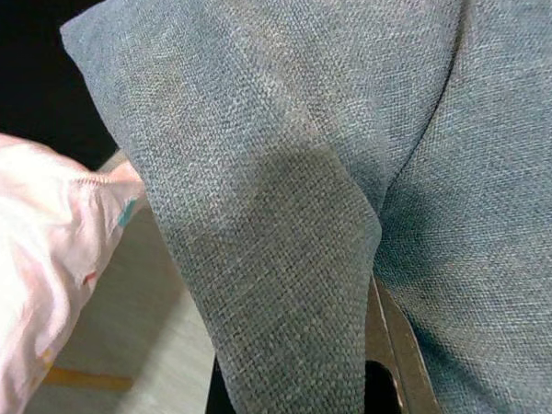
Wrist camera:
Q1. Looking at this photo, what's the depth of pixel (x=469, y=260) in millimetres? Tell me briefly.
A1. It's roughly 88mm from the lens.

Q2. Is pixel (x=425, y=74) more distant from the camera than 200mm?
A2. no

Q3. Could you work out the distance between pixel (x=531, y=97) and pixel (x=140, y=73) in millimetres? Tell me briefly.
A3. I get 96mm.

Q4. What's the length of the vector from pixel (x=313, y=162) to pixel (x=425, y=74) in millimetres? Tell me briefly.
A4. Estimated: 43mm.

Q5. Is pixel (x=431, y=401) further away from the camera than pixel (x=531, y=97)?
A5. no

